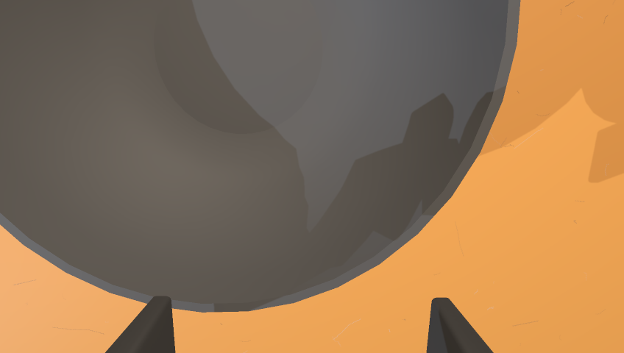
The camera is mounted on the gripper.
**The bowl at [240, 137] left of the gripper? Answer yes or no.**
yes

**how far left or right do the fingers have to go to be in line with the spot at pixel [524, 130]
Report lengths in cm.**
right 9.2 cm

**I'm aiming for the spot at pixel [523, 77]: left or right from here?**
right

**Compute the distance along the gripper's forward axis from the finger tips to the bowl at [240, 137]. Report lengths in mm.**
61 mm

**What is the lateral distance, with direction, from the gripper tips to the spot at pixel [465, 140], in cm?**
right 4.6 cm

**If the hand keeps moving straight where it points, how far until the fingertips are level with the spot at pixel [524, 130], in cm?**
6.1 cm

